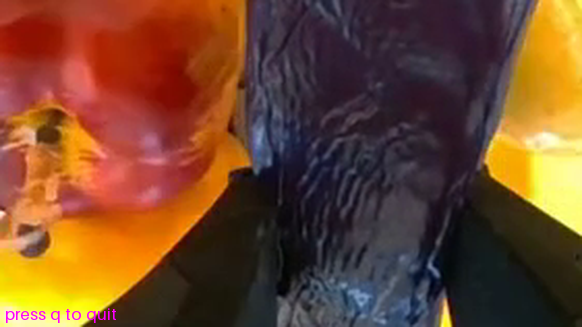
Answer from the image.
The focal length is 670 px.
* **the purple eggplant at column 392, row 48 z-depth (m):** 0.080
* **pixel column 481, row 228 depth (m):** 0.085
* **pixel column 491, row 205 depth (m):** 0.090
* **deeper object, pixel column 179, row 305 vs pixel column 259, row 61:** pixel column 259, row 61
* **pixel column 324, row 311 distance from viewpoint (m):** 0.099
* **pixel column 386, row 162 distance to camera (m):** 0.087
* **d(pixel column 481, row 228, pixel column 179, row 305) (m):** 0.041
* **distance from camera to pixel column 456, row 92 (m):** 0.082
